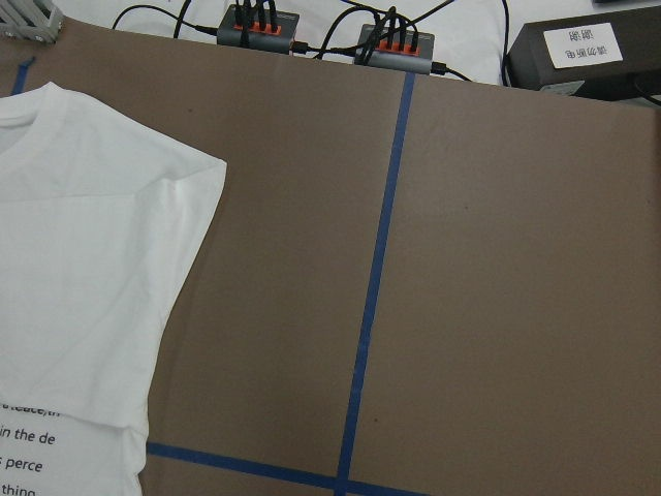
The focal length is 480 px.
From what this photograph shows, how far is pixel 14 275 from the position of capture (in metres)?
0.451

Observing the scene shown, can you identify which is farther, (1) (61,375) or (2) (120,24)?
(2) (120,24)

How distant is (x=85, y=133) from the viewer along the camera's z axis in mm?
485

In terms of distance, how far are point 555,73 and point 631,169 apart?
0.462ft

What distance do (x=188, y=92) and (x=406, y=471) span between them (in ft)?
1.380

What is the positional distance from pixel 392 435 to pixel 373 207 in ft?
0.686

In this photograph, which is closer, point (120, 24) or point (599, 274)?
point (599, 274)

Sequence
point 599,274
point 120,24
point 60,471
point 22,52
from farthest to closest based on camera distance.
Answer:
point 120,24 → point 22,52 → point 599,274 → point 60,471

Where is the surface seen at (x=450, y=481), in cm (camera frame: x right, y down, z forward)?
(10.2, 20.0, 40.8)

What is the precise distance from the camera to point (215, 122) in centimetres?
48.7

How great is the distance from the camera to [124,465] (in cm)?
40.3

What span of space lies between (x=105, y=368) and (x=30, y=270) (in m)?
0.124

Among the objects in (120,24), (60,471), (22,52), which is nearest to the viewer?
(60,471)

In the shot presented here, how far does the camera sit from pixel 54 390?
424 millimetres

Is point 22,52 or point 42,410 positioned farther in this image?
point 22,52

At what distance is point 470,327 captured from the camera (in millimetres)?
438

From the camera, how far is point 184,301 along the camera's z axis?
0.447 metres

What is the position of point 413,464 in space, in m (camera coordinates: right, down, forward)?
(0.070, 0.188, 0.411)

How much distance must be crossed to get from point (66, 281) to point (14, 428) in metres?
0.133

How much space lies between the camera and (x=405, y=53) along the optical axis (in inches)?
22.89

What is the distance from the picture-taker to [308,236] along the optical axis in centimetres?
45.9

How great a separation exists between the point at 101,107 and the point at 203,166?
127 mm

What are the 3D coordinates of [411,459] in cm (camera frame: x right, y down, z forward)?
(6.9, 18.4, 41.2)
